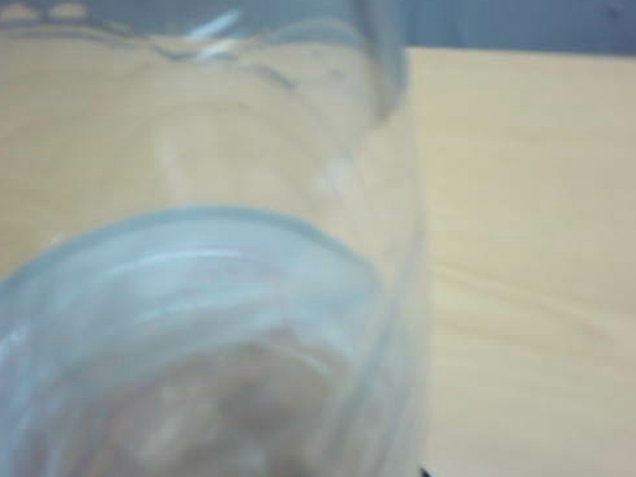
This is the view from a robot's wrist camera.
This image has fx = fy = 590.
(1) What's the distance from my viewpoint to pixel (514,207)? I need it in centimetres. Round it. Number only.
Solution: 34
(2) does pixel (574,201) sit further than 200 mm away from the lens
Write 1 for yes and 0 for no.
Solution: 1
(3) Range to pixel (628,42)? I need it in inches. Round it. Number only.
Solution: 60
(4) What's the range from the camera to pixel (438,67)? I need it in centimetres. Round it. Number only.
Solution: 54
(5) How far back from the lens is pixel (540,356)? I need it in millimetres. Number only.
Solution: 250
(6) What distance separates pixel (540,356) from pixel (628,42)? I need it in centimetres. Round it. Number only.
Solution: 153
